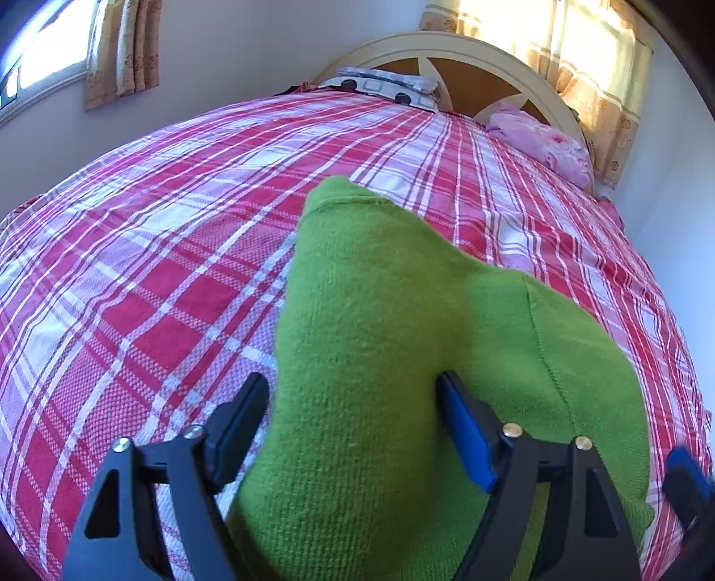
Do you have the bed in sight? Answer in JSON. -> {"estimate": true}
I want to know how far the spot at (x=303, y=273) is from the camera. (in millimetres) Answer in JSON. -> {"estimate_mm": 112}
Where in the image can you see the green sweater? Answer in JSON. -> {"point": [367, 358]}
